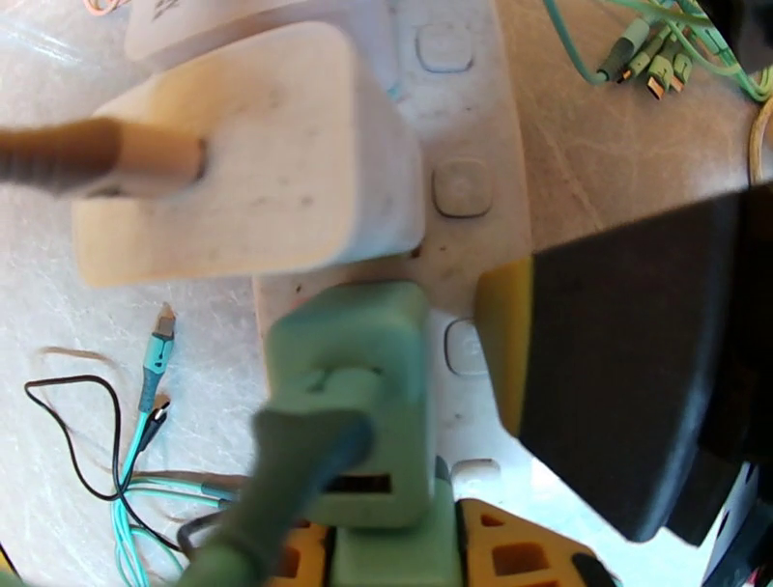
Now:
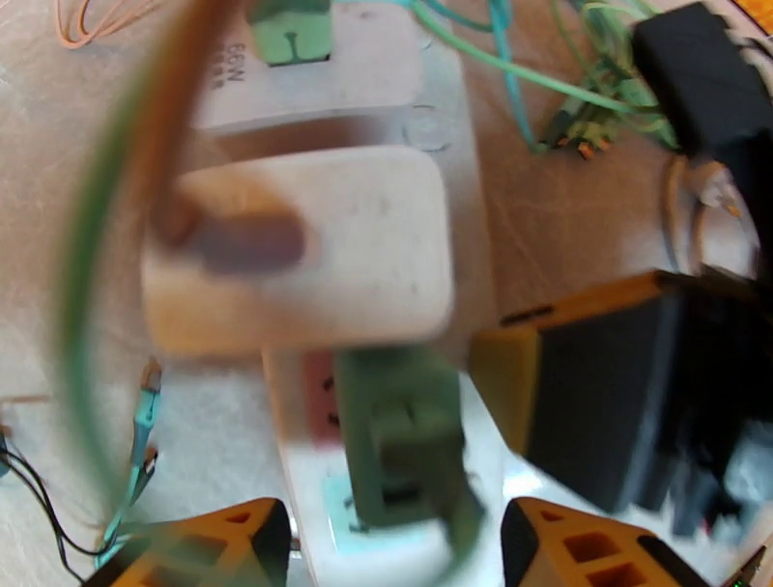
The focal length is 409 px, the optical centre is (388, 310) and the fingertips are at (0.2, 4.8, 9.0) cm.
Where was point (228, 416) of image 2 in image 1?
[238, 368]
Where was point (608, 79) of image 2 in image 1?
[675, 12]
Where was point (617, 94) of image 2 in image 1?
[688, 29]
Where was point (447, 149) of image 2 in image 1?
[472, 68]
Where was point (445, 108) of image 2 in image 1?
[469, 25]
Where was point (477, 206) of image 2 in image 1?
[511, 135]
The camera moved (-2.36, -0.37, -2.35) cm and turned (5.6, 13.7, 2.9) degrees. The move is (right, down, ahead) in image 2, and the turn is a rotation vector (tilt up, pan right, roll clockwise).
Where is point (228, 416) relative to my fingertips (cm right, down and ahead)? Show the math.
Match in image 1: (238, 368)
Lens distortion: small
Without the rotation = (238, 368) rotated by (-5.6, -13.7, -2.9) degrees = (114, 432)
Disparity in x = 114 − 228 = -114 px
Pixels from centre = 114 − 388 = -274 px
Depth = (focal length × move right − pixels from centre × move ahead) ÷ disparity = (409 × (-2.36) − (-274) × (-2.35)) ÷ (-114) = (-965.24 − 643.9) ÷ (-114) = -1609.14 ÷ (-114) = 14.1 cm
Right of the camera ≈ -6.0 cm
Down from the camera ≈ 4.0 cm
From the fingertips = (right, down, depth) − fingertips = (-6.0, 4.0, 14.1) − (0.2, 4.8, 9.0) = (-6.2, -0.8, 5.1) cm
Between the fingers? no
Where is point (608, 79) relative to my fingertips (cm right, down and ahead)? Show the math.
Match in image 1: (675, 12)
Lens distortion: too large to triangulate
Estimated depth ≈ 16.3 cm
Right of the camera ≈ 11.7 cm
Down from the camera ≈ -12.2 cm
From the fingertips = (right, down, depth) − fingertips = (11.7, -12.2, 16.3) − (0.2, 4.8, 9.0) = (11.5, -17.0, 7.3) cm
Between the fingers? no
